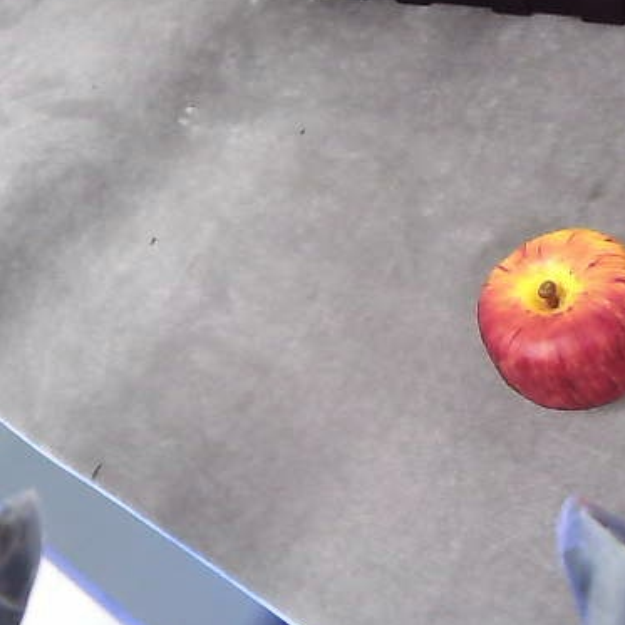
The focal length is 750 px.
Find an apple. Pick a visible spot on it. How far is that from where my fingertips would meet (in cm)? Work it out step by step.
Where the fingertips would meet: pixel (305, 520), depth: about 13.4 cm
Apple: pixel (567, 310), depth: about 29.5 cm
Forward = object depth - fingertip depth = 29.5 - 13.4 = 16.1 cm
Right of the fingertips: about 10.1 cm
Down from the fingertips: about -5.1 cm
Total distance = sqrt(forward^2 + right^2 + down^2) = sqrt(16.1^2 + 10.1^2 + (-5.1)^2) = 19.7 cm
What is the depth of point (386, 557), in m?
0.357
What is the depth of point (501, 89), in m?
0.429
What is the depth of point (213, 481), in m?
0.415
